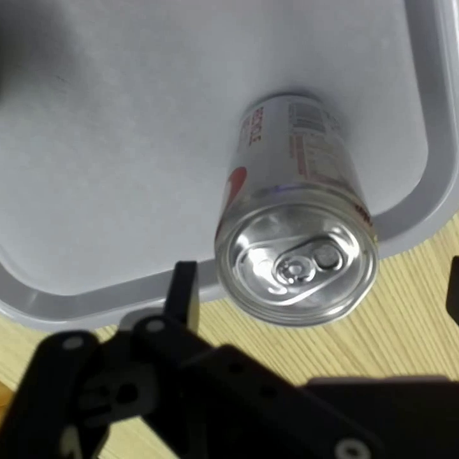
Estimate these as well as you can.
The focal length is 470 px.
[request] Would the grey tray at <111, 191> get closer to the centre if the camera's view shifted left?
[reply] yes
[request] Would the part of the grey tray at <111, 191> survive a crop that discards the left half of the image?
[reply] no
